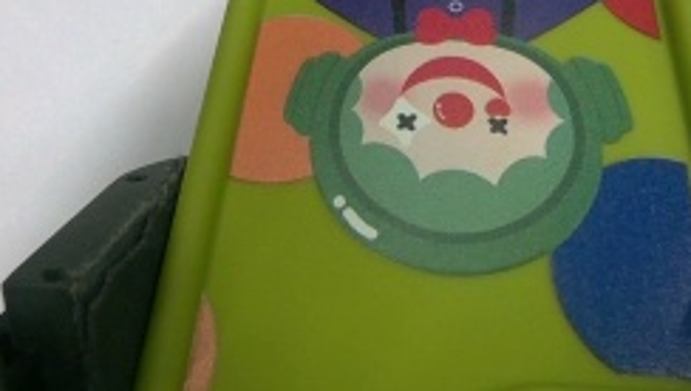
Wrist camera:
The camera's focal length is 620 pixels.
Operator: i need the depth for the green phone case @ (x=451, y=239)
Robot: Approx. 0.077 m
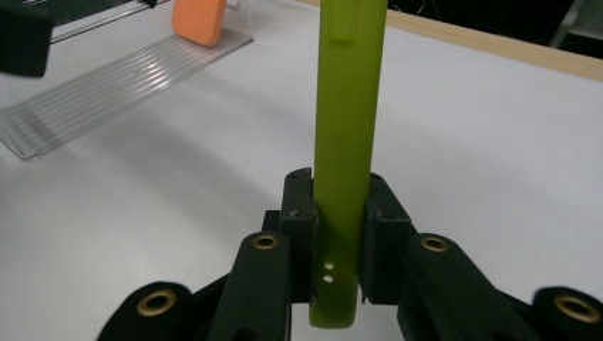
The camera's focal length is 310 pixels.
Operator: i need the depth for the point at (x=471, y=168)
Robot: Approx. 0.213 m
